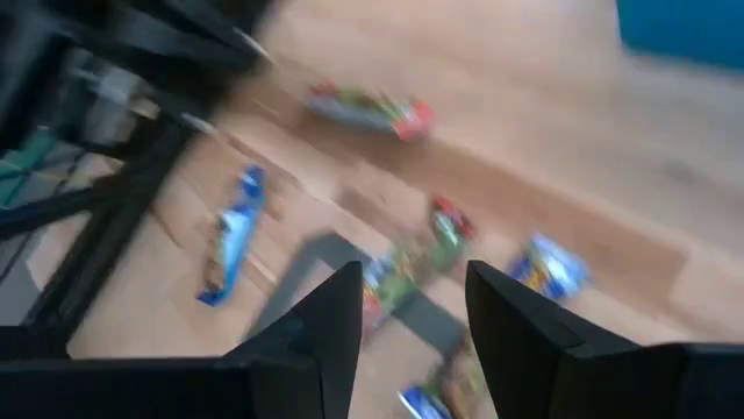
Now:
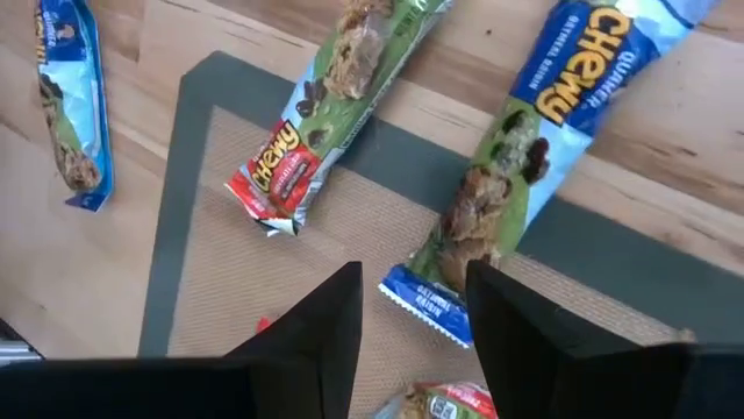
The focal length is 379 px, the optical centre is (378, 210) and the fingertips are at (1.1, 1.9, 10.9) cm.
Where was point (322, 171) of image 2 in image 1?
[380, 319]
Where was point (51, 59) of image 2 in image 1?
[230, 210]
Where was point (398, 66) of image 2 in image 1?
[438, 268]
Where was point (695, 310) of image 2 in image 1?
out of view
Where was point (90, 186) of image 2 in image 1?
[219, 289]
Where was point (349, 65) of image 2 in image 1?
[411, 263]
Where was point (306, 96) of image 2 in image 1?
[383, 271]
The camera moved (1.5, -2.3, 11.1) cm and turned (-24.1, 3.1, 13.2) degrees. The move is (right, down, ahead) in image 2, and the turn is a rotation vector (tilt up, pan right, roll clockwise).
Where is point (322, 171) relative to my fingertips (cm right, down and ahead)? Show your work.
Match in image 1: (380, 319)
Lens distortion: small
Without the rotation = (380, 319) rotated by (24.1, -3.1, -13.2) degrees = (366, 157)
Disparity in x = 366 - 322 = 44 px
Pixels from centre = 366 - 378 = -12 px
Depth = (focal length * move right - pixels from centre * move ahead) / disparity = (379 * 1.5 - (-12) * 11.1) / 44 = (568.5 - (-133.2)) / 44 = 701.7 / 44 = 15.9 cm
Right of the camera = (x - centre x) * depth / focal length = (322 - 378) * 15.9 / 379 = -2.3 cm
Down from the camera = (y - centre y) * depth / focal length = (171 - 210) * 15.9 / 379 = -1.6 cm
Offset = (right, down, depth) - fingertips = (-2.3, -1.6, 15.9) - (1.1, 1.9, 10.9) = (-3.4, -3.5, 5.0) cm
Would the fingertips close on that exact spot? no
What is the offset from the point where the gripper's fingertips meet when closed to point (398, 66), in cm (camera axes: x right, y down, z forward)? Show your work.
Match in image 1: (438, 268)
Lens distortion: small
Without the rotation = (438, 268) rotated by (24.1, -3.1, -13.2) degrees = (412, 94)
Disparity in y = 94 - 66 = 28 px
Pixels from centre = 94 - 210 = -116 px
Depth = (focal length * move down - pixels from centre * move ahead) / disparity = (379 * (-2.3) - (-116) * 11.1) / 28 = (-871.7 - (-1287.6)) / 28 = 415.9 / 28 = 14.9 cm
Right of the camera = (x - centre x) * depth / focal length = (398 - 378) * 14.9 / 379 = 0.8 cm
Down from the camera = (y - centre y) * depth / focal length = (66 - 210) * 14.9 / 379 = -5.7 cm
Offset = (right, down, depth) - fingertips = (0.8, -5.7, 14.9) - (1.1, 1.9, 10.9) = (-0.3, -7.6, 4.0) cm
Would the fingertips close on that exact spot? no
